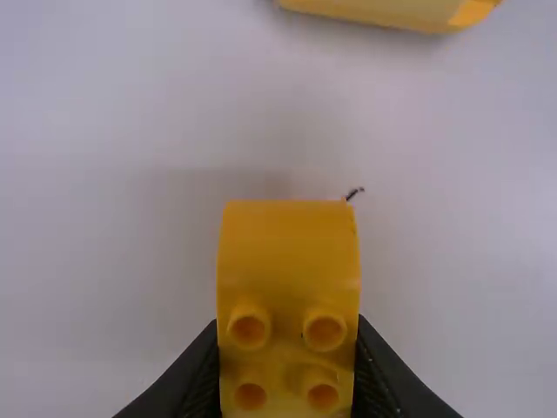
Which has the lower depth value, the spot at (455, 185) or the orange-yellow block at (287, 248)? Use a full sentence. Of the spot at (455, 185) and the orange-yellow block at (287, 248), the lower depth value goes to the orange-yellow block at (287, 248).
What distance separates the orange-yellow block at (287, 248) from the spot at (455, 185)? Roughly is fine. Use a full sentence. A string stretched from the orange-yellow block at (287, 248) to the spot at (455, 185) would measure 0.06 metres.
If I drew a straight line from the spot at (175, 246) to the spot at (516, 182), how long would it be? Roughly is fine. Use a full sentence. The spot at (175, 246) and the spot at (516, 182) are 0.11 metres apart.
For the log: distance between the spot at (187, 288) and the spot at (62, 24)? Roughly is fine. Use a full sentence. The segment joining the spot at (187, 288) and the spot at (62, 24) has a length of 0.09 metres.
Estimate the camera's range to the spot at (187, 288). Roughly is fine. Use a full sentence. The spot at (187, 288) appears at a camera distance of 0.12 metres.
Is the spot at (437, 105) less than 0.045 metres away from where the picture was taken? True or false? False
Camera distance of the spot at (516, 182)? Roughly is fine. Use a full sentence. In this image, the depth of the spot at (516, 182) is roughly 0.10 metres.
